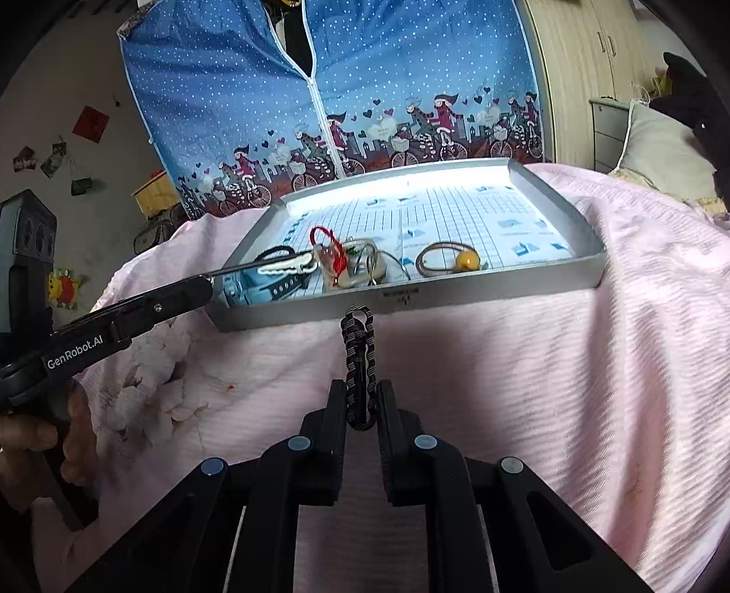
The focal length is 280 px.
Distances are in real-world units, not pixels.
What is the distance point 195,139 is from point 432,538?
4.178 feet

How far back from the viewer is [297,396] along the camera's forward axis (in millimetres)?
165

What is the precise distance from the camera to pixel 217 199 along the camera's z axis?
102.9 centimetres

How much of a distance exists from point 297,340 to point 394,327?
7.6cm

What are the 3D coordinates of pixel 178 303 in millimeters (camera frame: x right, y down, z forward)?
(-109, 2, 139)

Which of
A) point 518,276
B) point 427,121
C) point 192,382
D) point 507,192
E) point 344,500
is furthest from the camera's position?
point 427,121

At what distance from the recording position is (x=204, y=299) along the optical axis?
0.156 meters

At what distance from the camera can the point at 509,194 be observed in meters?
0.308

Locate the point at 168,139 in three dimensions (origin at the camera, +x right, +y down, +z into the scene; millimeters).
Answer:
(-824, -694, 851)

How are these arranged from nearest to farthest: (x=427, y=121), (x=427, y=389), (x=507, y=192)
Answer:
(x=427, y=389) < (x=507, y=192) < (x=427, y=121)

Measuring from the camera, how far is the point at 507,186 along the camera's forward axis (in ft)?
1.075

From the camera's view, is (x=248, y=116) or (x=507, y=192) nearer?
(x=507, y=192)

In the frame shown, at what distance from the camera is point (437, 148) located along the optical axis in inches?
33.17

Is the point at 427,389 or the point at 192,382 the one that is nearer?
the point at 427,389

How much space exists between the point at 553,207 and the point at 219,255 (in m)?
0.434

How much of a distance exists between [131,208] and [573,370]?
2.627 metres

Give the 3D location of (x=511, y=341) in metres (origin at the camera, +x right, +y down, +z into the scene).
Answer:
(0.093, 0.027, 0.160)

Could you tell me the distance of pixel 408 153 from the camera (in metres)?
0.865

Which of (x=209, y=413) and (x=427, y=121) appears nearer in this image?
(x=209, y=413)

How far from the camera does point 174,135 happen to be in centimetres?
84.2

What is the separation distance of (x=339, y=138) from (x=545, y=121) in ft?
2.595

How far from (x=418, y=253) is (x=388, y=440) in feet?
0.645

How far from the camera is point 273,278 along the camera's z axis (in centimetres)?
24.9
